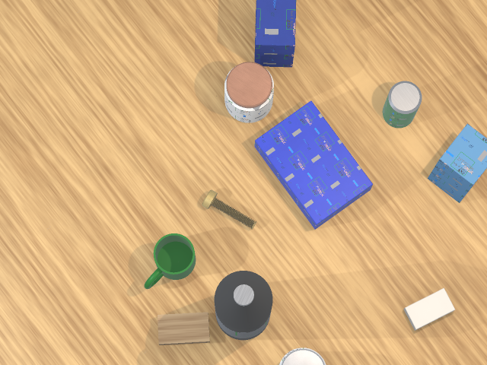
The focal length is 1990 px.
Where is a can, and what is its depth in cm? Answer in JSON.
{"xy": [402, 104], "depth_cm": 313.5}
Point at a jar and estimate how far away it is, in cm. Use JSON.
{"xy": [249, 92], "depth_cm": 314.0}
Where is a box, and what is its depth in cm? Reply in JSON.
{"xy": [313, 164], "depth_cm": 319.0}
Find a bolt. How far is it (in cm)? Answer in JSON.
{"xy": [227, 209], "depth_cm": 322.1}
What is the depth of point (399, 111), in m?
3.135
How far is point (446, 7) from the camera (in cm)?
329.6
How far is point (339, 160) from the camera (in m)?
3.191
